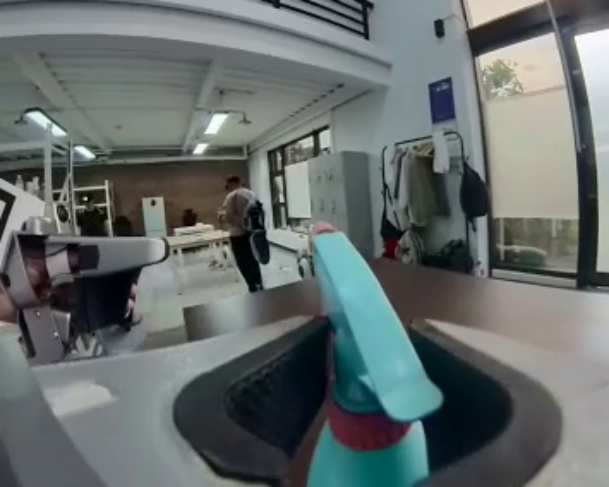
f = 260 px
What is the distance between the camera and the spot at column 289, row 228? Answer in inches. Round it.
It's about 239in away.
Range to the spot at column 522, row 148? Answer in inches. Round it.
That's 69in.
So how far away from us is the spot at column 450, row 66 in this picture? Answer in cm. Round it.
Roughly 188cm.
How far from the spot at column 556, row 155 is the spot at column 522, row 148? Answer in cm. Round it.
Somewhere around 33cm.
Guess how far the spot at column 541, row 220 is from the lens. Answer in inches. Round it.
It's about 69in away.
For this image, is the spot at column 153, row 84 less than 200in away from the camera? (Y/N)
Y
